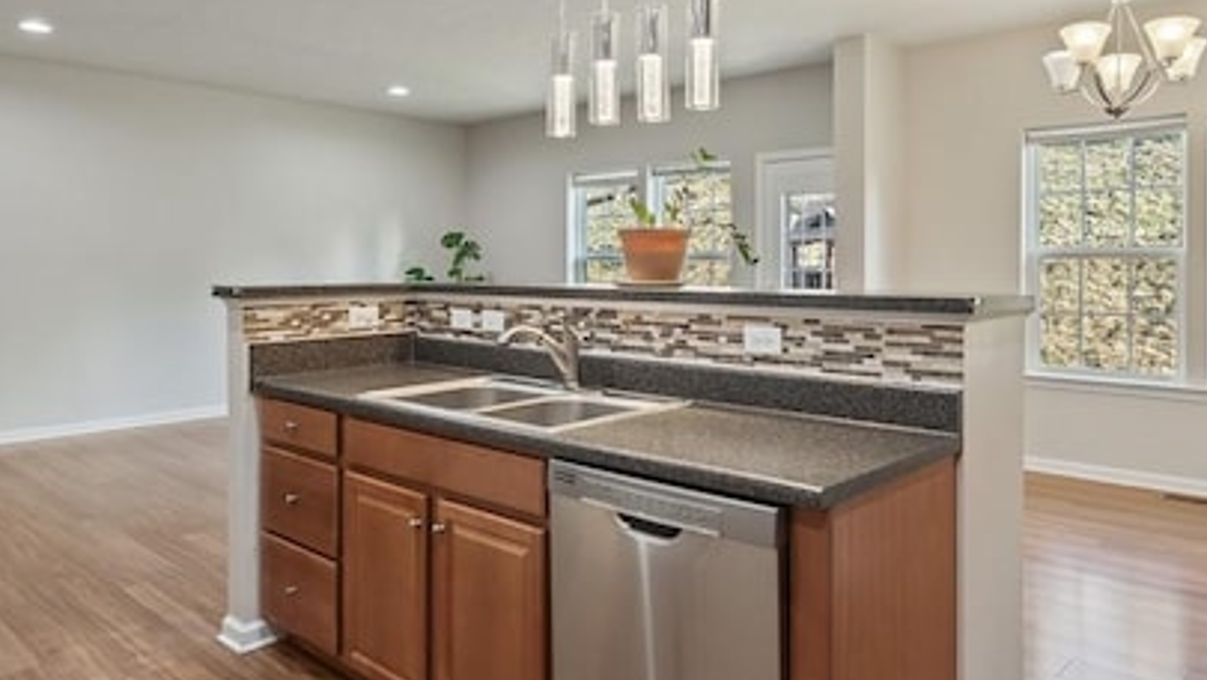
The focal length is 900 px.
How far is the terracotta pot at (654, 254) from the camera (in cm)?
264.5
